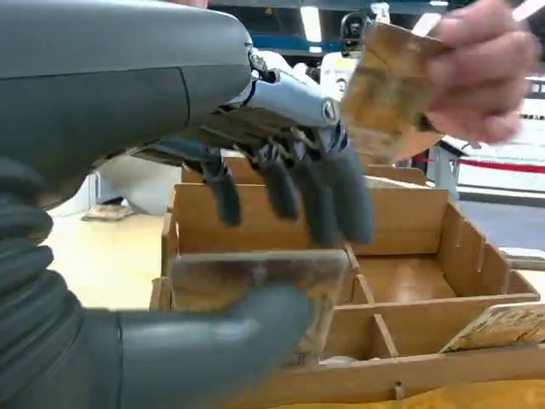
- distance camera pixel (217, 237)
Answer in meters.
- Depth: 0.265 metres.
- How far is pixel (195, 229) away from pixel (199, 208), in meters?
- About 0.016 metres apart.
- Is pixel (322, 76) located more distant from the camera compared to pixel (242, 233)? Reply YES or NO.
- YES
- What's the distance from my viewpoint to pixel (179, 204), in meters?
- Roughly 0.259 metres.
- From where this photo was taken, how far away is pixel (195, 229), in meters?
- Looks like 0.264 metres.
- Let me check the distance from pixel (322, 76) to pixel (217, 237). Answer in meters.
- About 1.891 metres.
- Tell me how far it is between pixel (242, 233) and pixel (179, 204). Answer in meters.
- About 0.048 metres, straight-line.
